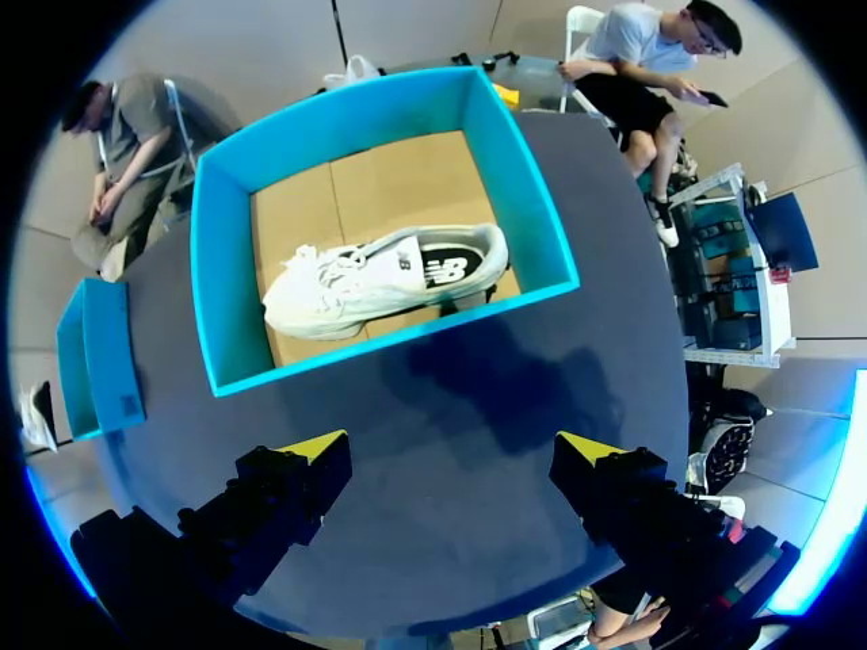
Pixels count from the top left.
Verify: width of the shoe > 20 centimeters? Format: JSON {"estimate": false}
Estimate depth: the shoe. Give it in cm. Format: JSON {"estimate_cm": 26.1}
